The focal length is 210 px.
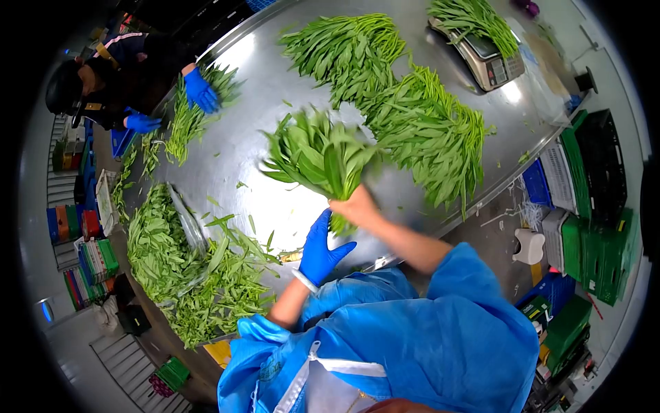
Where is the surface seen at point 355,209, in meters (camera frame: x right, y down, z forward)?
(0.038, 0.003, 0.377)

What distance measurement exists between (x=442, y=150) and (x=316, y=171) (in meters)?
0.383

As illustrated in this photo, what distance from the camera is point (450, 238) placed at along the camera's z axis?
1.229 m

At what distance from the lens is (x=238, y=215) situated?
0.666 metres

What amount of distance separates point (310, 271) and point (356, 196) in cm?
16.7

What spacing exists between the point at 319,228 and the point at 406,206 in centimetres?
30.0

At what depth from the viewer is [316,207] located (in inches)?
24.47

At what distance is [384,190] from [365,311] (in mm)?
394

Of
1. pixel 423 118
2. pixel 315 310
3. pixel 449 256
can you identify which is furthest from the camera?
pixel 423 118

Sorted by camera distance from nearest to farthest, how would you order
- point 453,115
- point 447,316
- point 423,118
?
point 447,316 < point 423,118 < point 453,115

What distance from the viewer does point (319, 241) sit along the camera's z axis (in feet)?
1.373

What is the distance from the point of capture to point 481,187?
560 millimetres

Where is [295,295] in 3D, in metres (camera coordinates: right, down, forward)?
(-0.076, 0.169, 0.379)

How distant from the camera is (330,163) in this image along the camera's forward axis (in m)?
0.336

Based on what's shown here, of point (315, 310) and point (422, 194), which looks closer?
point (315, 310)

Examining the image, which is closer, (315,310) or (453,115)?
(315,310)

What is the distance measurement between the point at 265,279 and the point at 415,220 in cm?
53.0

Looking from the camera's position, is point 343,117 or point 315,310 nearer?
point 315,310

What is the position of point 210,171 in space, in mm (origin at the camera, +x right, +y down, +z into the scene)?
(-449, -132, 660)

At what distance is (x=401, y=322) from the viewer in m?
0.238

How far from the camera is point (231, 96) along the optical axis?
610 mm

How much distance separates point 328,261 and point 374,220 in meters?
0.118

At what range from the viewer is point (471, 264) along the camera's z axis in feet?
1.020
